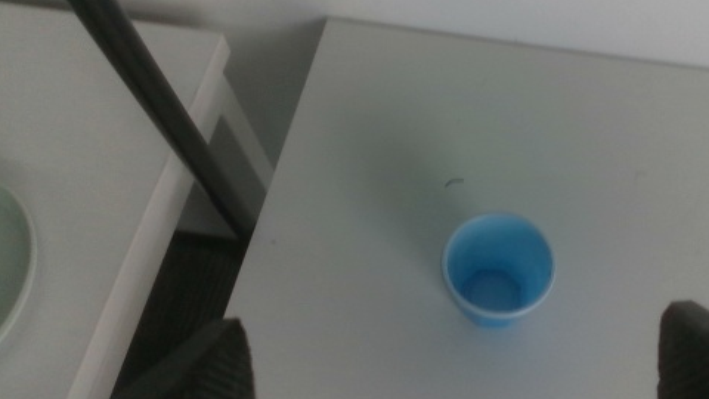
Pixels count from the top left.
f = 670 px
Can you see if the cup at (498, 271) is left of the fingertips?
No

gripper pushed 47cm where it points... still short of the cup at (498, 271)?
No

